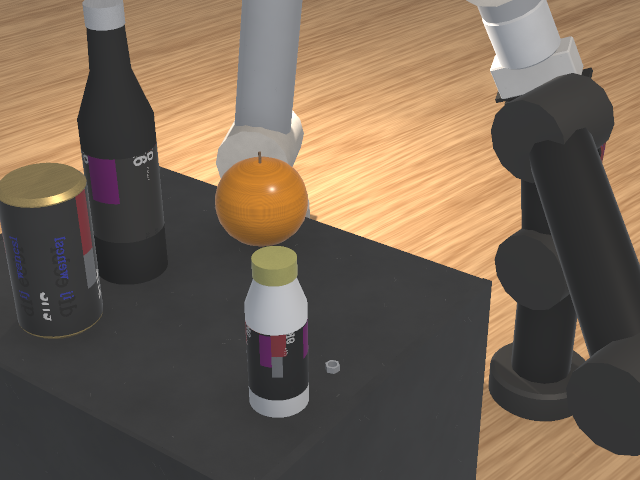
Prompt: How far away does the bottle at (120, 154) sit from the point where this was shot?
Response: 84.8 cm

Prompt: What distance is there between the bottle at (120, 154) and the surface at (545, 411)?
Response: 52.5 cm

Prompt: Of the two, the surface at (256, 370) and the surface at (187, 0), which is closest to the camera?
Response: the surface at (256, 370)

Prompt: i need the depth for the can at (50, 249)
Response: 79.9 cm

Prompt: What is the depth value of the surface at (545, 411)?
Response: 111.4 cm

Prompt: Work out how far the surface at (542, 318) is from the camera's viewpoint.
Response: 108.5 cm

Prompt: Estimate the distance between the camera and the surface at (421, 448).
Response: 88.8 cm

